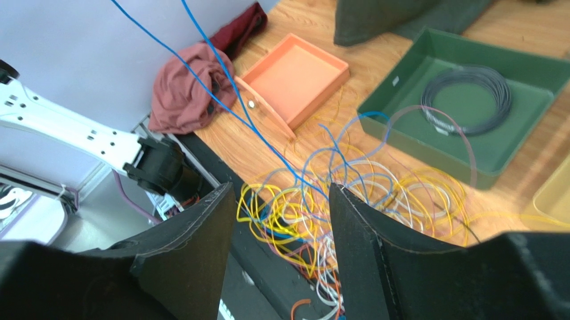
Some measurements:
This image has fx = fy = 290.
- Would turning the camera to the right make the green tray at (535, 74) drift toward the edge of the frame?
- no
- If the photo were rotated a quarter turn counterclockwise, would the green tray at (535, 74) end up nearer the bottom or top?
- top
